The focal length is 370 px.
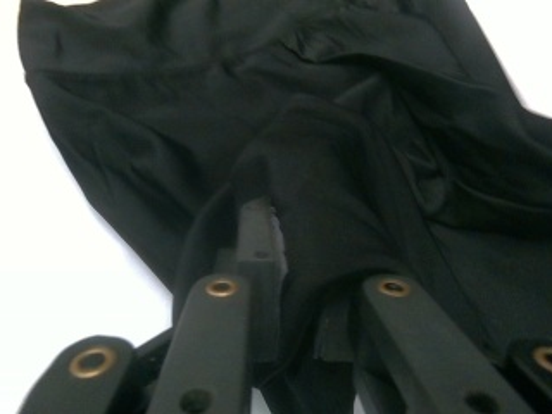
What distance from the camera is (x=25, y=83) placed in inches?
8.05

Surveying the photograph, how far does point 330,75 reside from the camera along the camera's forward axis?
0.233 metres

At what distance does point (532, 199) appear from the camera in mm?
186

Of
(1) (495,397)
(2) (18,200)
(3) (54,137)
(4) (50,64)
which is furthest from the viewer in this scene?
(4) (50,64)

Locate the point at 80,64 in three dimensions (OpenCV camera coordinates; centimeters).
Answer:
(-11.6, -8.4, 21.1)

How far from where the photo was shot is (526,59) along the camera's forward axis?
0.931ft

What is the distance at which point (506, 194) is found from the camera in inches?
7.41

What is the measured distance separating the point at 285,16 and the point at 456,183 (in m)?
0.164

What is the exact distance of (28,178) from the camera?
6.59 inches

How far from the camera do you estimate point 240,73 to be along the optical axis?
230 millimetres

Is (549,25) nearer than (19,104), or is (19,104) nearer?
(19,104)

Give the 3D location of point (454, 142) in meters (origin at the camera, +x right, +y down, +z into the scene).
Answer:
(0.094, -0.034, 0.203)

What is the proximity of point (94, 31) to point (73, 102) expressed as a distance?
0.067 m

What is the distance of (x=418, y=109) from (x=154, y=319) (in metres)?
0.177

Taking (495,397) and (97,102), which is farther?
(97,102)

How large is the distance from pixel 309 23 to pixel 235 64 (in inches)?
2.56

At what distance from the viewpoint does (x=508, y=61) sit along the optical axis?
0.916 ft

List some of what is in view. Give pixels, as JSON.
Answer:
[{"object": "fabric", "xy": [366, 112]}]
